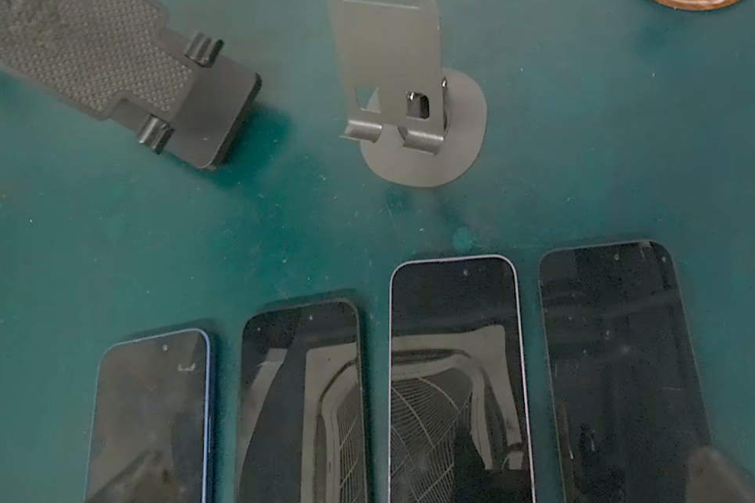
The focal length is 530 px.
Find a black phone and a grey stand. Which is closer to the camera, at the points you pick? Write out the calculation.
Black phone: pixel (627, 399), depth ≈ 25.8 cm
Grey stand: pixel (414, 107), depth ≈ 28.6 cm
Compare the depths: 25.8 < 28.6
Closer: black phone
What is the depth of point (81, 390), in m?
0.317
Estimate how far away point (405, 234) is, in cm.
31.8
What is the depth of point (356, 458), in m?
0.271
